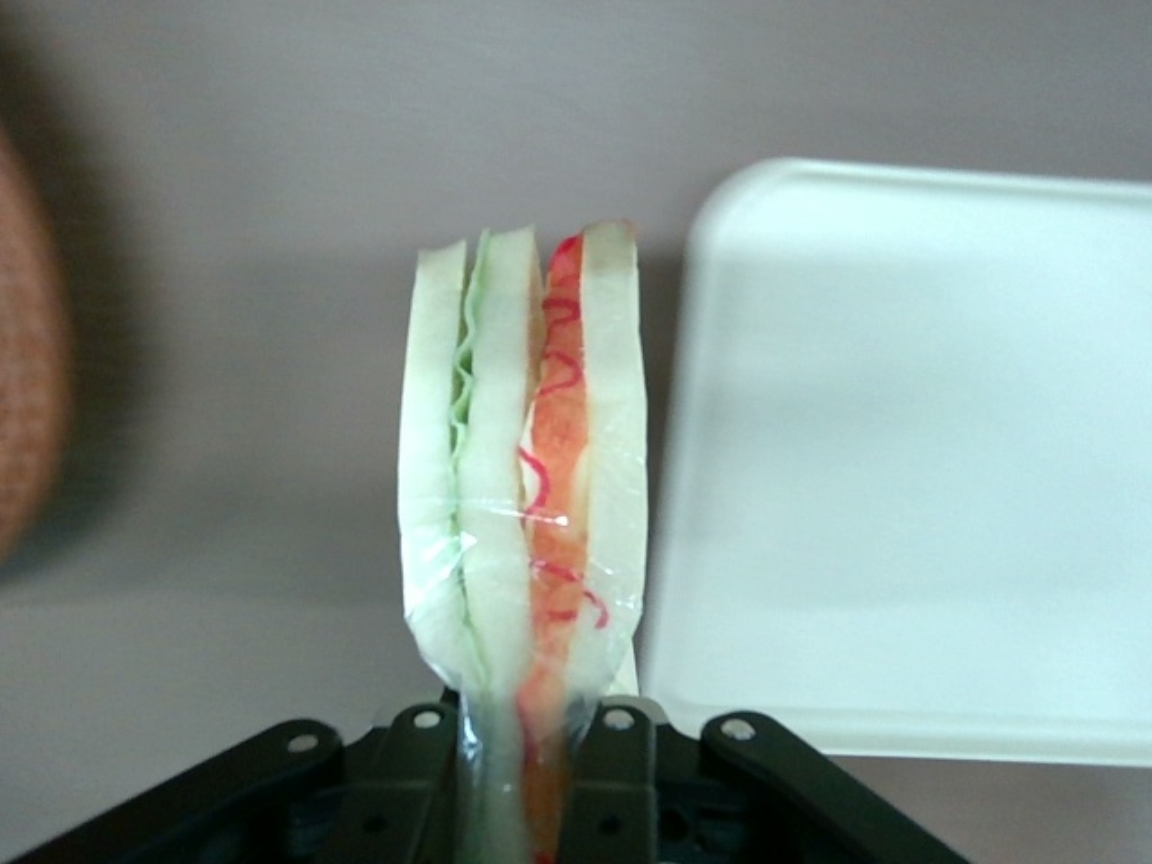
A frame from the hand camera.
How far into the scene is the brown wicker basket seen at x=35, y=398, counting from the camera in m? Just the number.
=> 0.220
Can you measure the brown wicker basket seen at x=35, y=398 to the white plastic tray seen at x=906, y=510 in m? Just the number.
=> 0.326
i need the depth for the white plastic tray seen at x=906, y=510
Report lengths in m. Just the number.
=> 0.300
